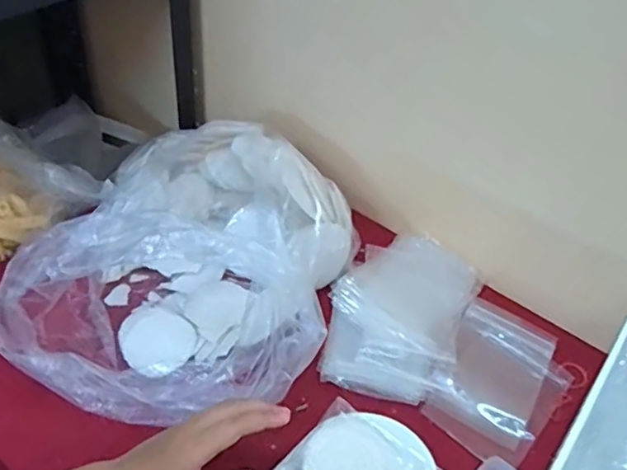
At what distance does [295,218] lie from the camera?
0.643 metres

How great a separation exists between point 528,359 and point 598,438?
0.162 meters

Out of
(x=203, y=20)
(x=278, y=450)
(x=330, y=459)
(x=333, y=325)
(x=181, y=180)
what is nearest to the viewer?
(x=330, y=459)

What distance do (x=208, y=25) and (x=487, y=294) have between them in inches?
20.75

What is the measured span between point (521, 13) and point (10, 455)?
33.82 inches

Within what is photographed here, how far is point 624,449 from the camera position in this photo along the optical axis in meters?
0.489

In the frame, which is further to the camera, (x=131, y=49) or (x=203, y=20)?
(x=131, y=49)

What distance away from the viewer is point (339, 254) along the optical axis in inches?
26.32

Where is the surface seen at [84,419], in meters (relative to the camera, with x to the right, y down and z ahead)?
(-0.222, 0.179, 0.564)

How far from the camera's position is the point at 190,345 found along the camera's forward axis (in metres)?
0.609

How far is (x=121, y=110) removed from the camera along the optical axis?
3.622ft

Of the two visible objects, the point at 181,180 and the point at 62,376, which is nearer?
the point at 62,376

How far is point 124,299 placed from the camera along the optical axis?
0.655m

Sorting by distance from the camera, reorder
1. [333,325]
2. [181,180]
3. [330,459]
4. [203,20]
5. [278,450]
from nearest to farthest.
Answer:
1. [330,459]
2. [278,450]
3. [333,325]
4. [181,180]
5. [203,20]

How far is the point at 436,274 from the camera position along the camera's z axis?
0.710m

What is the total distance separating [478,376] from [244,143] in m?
0.364

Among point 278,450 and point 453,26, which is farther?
point 453,26

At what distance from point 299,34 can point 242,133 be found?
9.55 inches

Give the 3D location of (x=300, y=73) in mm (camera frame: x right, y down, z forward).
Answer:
(-20, -243, 890)

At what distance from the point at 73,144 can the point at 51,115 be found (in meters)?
0.058

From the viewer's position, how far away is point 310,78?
0.892 m

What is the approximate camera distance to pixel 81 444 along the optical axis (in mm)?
559

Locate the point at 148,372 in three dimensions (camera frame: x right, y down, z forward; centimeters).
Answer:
(-16.2, 13.4, 57.2)
